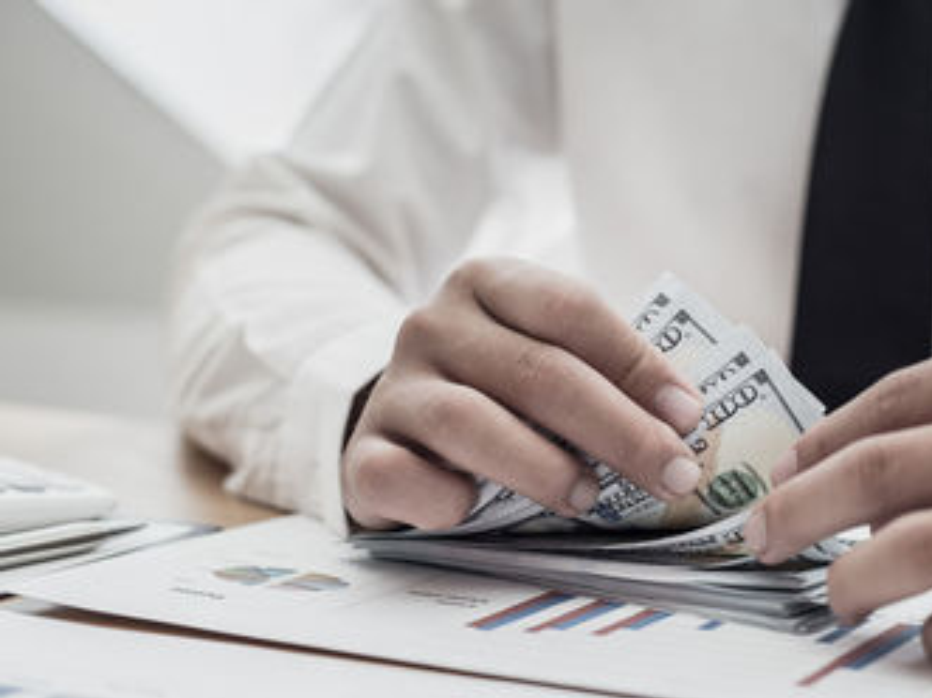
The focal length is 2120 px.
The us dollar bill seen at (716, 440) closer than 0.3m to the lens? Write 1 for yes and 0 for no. 0
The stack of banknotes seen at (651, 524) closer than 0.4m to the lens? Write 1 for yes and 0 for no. 0
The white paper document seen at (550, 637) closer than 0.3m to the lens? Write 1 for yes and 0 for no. 0
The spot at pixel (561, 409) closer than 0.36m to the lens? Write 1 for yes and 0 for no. 0
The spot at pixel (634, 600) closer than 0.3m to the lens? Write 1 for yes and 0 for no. 0
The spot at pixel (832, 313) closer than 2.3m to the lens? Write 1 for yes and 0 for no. 1
